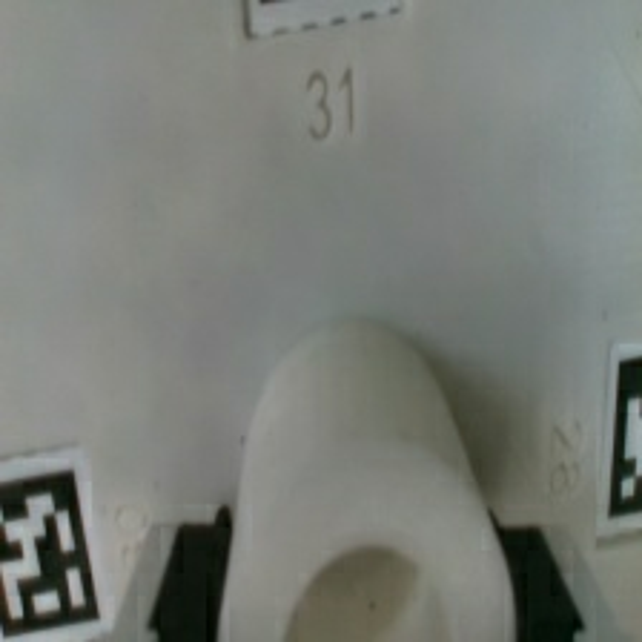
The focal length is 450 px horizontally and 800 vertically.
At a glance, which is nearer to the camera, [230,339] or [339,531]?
[339,531]

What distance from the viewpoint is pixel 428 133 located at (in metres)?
0.084

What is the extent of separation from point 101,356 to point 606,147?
9.7 centimetres

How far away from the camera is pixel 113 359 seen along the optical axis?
0.282 feet

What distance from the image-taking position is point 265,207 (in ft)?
0.265

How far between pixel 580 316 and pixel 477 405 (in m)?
0.023

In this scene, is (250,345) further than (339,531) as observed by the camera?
Yes

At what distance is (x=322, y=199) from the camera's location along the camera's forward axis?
0.083m

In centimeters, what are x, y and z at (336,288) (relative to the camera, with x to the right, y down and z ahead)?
(0.2, -0.3, 8.3)

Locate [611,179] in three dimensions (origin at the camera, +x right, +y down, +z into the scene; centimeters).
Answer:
(5.5, -1.5, 8.7)

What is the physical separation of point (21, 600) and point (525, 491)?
4.25 inches

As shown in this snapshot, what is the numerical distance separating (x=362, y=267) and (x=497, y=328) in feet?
0.096

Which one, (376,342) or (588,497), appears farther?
(588,497)

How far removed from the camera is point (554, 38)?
3.22 inches

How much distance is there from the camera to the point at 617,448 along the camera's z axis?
3.85 inches

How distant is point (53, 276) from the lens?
0.081 metres

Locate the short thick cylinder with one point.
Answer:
(351, 431)

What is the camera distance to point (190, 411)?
0.090 metres
